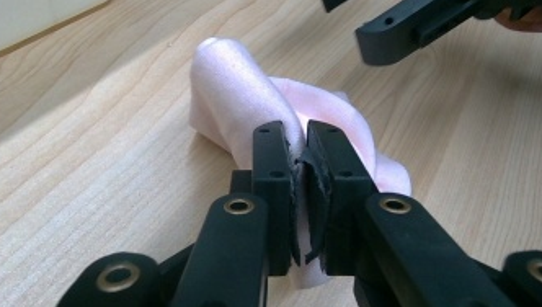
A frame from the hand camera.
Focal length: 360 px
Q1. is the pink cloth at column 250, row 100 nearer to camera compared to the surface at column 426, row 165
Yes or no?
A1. yes

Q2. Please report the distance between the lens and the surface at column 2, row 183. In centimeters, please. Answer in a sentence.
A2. Relative to the camera, the surface at column 2, row 183 sits at a depth of 12.9 cm.

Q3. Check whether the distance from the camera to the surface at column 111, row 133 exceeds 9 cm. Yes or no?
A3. yes

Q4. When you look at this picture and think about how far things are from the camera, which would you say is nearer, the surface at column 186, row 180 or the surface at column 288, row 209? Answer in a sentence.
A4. In the depth comparison of the surface at column 186, row 180 and the surface at column 288, row 209, the closer one is the surface at column 288, row 209.

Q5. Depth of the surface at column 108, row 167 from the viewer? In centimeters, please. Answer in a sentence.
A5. The distance from the camera to the surface at column 108, row 167 is 14.2 cm.

